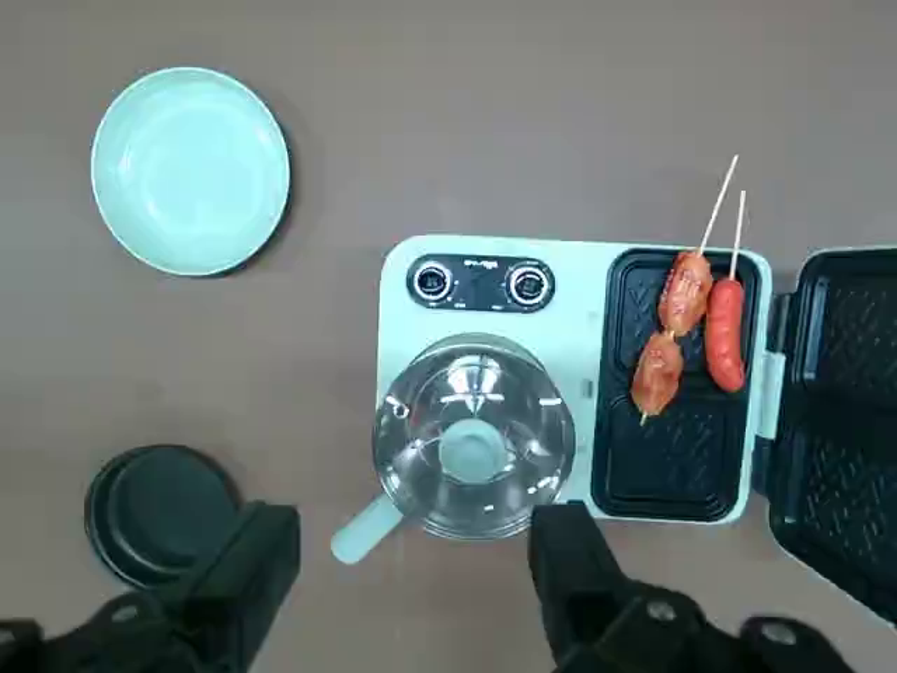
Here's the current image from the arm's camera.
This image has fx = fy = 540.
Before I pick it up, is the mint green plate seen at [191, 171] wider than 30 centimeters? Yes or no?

No

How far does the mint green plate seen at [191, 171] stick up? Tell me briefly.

I'd say 2 centimeters.

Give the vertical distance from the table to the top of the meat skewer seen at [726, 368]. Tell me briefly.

Its top is 7 centimeters up.

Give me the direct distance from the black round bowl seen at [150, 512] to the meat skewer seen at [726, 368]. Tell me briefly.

Estimated: 60 centimeters.

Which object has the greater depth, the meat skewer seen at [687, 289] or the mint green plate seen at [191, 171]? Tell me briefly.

That would be the mint green plate.

